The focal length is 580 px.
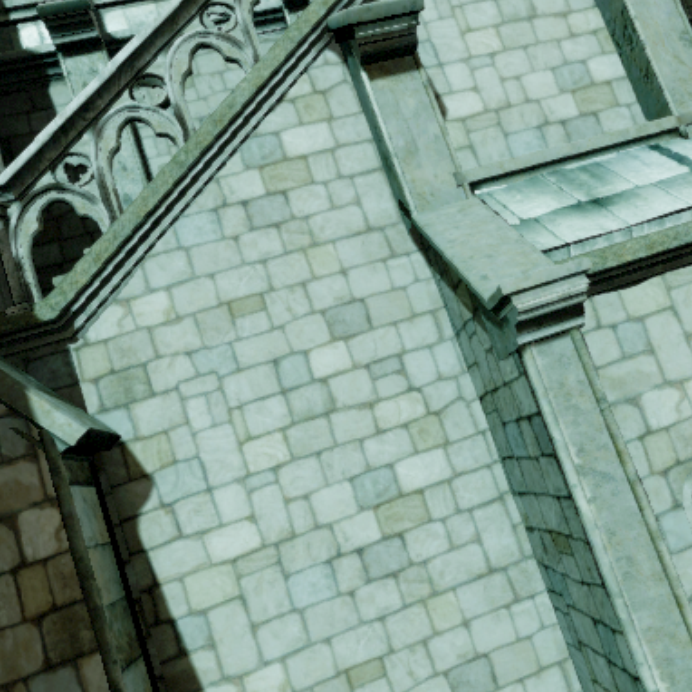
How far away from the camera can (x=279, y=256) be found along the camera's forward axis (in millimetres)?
6044

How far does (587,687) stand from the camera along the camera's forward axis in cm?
480

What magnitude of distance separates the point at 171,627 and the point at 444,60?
254 inches

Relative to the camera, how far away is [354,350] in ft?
19.1

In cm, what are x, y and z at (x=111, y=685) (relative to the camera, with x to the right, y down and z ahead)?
(-174, 258, 444)

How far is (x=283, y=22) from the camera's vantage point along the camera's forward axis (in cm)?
955

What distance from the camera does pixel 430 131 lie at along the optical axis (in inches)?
234

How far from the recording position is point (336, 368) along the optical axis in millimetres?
5786

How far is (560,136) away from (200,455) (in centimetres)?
514

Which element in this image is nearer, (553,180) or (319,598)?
(319,598)

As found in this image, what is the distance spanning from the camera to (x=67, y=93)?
364 inches

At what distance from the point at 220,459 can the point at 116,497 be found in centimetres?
95

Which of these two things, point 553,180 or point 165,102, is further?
point 165,102

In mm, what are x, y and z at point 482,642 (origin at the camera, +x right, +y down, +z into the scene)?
(1303, 2812, 5191)

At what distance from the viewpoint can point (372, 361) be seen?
5.81 m

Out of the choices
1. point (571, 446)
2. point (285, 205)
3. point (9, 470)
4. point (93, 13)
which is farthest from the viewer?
point (93, 13)

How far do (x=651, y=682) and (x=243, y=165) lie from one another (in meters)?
5.84

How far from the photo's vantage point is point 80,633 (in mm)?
4548

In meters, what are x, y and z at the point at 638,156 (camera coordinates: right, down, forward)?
(3.06, -1.96, 5.86)

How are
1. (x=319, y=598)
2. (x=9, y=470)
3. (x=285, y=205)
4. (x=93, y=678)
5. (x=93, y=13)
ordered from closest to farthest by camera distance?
(x=93, y=678) < (x=9, y=470) < (x=319, y=598) < (x=285, y=205) < (x=93, y=13)

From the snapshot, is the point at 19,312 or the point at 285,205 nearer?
the point at 19,312

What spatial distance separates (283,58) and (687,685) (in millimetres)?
6691

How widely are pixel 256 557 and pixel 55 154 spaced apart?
4.31 m
